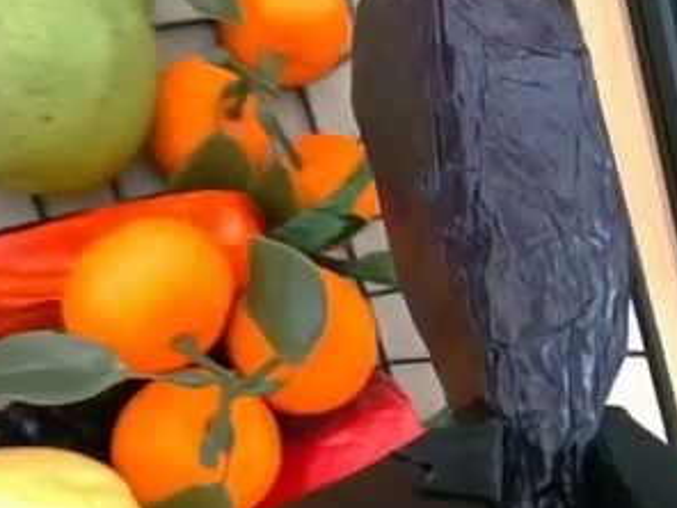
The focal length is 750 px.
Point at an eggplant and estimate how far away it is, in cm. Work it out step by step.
Location: (476, 106)
Opposite edges: (434, 357), (628, 306)
Size in the image = sqrt((628 - 434)^2 + (357 - 306)^2) = 201 px
Physical size: about 2.7 cm
Distance = focal length * physical size / size in the image = 750 * 2.7 / 201 = 10.1 cm
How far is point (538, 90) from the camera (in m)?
0.098
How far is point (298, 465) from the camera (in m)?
0.210
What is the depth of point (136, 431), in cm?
18.7
